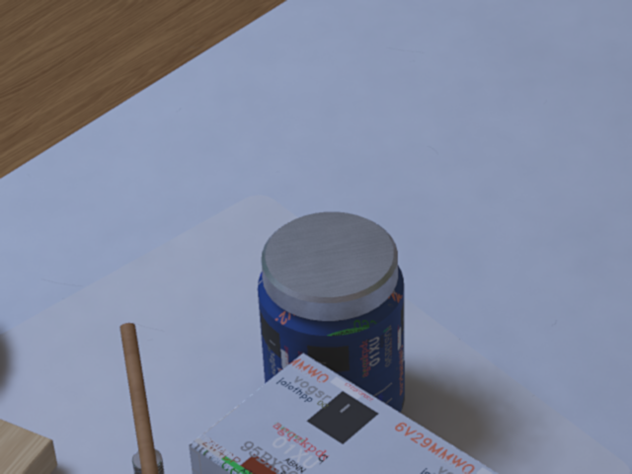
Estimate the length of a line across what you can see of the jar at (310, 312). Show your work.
Physical span ≈ 6.8 cm
Edge pixels: (259, 312), (403, 312)
Apparent span = 403 − 259 = 144 px
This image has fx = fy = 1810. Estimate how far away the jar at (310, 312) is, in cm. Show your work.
Depth = focal length × physical span / apparent span = 1810 × 6.8 / 144 = 85.5 cm
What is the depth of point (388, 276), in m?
0.840
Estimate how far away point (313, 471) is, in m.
0.785
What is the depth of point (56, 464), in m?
0.893
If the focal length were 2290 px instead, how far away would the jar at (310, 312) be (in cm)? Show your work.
Depth = focal length × physical span / apparent span = 2290 × 6.8 / 144 = 108.1 cm
